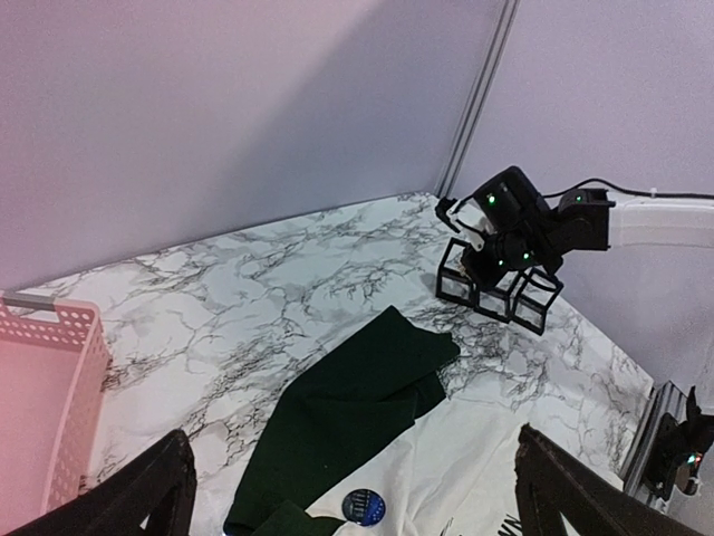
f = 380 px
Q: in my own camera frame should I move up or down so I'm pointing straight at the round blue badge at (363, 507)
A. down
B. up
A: A.
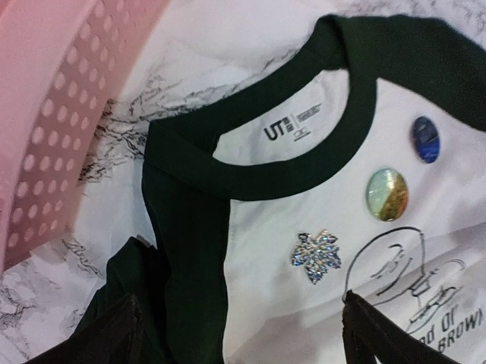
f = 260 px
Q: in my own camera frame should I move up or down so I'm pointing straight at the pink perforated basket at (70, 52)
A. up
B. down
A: A.
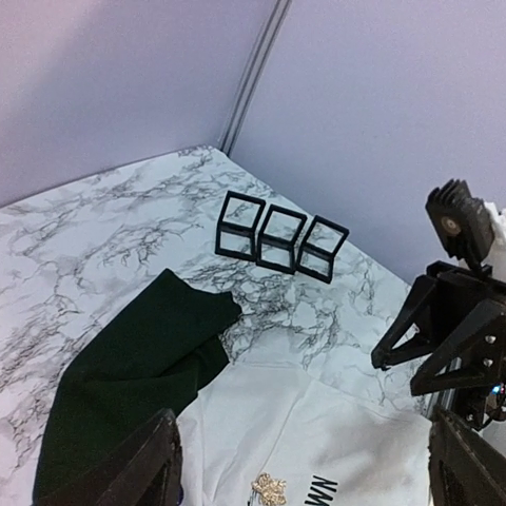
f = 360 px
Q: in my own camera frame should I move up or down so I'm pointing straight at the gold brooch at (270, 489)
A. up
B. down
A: B.
